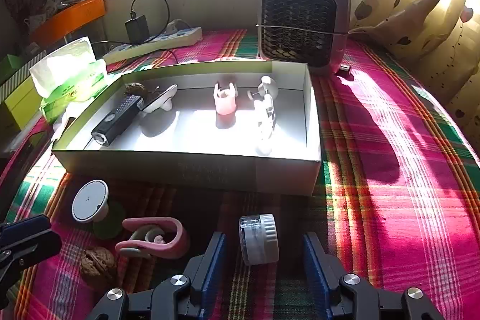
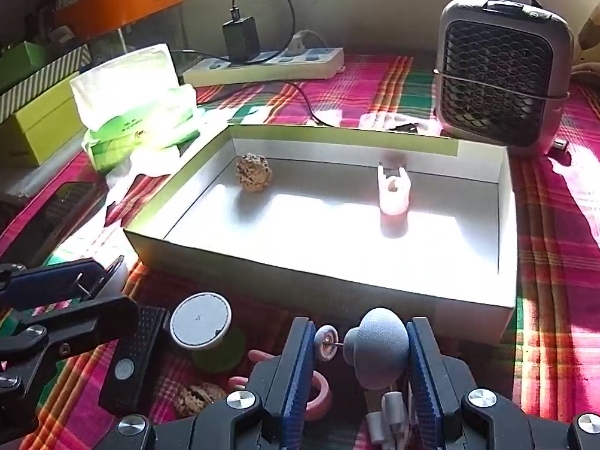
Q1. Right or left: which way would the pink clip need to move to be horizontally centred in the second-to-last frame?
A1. right

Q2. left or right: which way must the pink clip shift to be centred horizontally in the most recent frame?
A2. left

